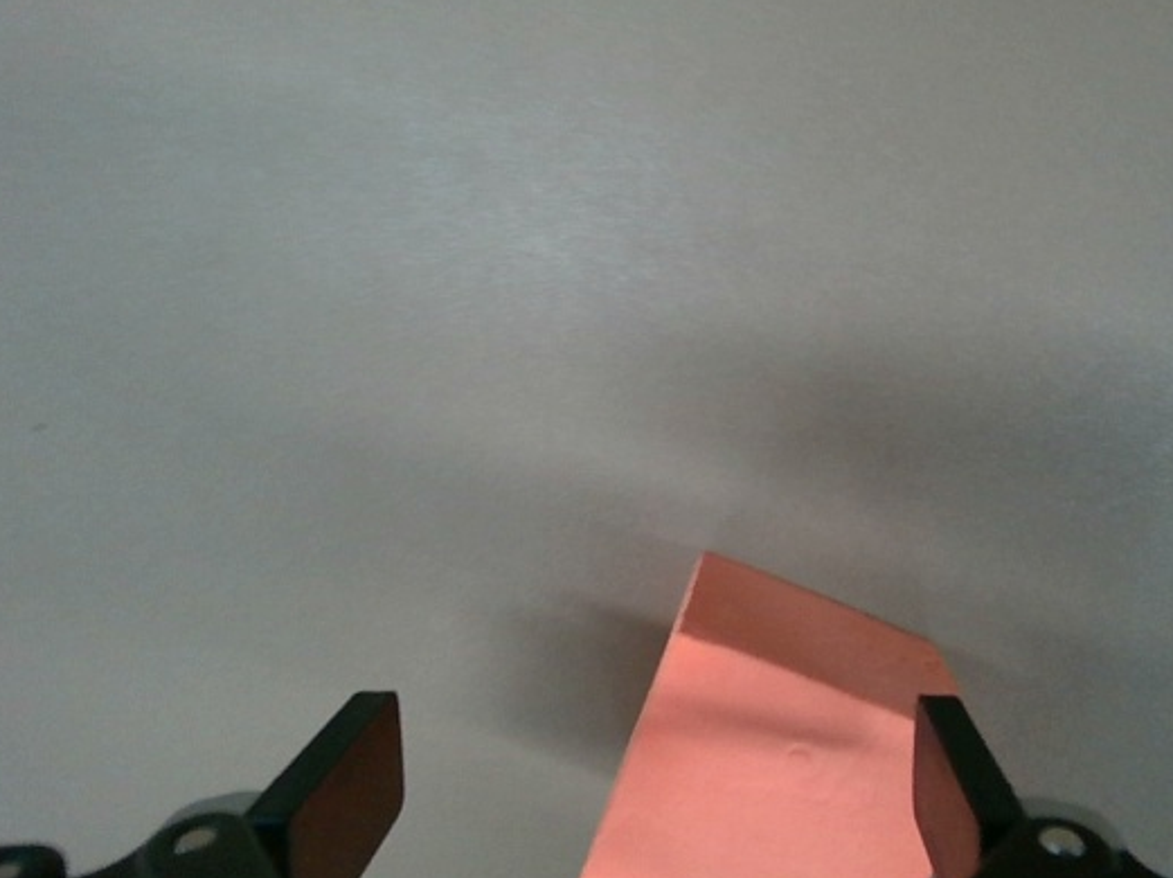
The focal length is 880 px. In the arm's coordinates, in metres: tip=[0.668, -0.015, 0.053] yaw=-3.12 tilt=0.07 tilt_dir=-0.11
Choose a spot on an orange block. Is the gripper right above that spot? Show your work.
Orange block: pixel (757, 827)
Going straight down, the gripper lands at: (657, 744)
Error right in the picture ~ 0.019 m
Error up in the picture ~ -0.016 m
Picture right, in the arm's axes = (cos(yaw), sin(yaw)) = (cos(-3.12), sin(-3.12)) = (-1.000, -0.022)
Picture up, in the arm's axes = (-sin(yaw), cos(yaw)) = (0.022, -1.000)
Move = error right * picture right + error up * picture up = 0.019 * (-1.000, -0.022) + (-0.016) * (0.022, -1.000) = (-0.019, 0.016) m
Target = tip + move = (0.668, -0.015) + (-0.019, 0.016) = (0.649, 0.001) m
Distance to move = sqrt((-0.019)**2 + 0.016**2) = 0.025 m
Lined up (within 0.02 m)? 0.025 >= 0.02, so no
